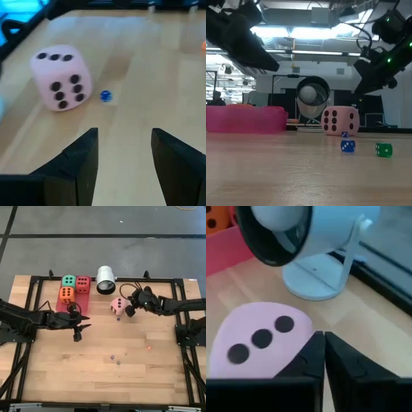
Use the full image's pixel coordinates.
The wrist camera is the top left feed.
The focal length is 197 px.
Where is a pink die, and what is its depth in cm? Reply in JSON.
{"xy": [60, 79], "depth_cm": 27.7}
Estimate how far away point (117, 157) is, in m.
0.260
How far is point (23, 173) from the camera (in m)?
0.260
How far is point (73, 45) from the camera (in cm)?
47.0
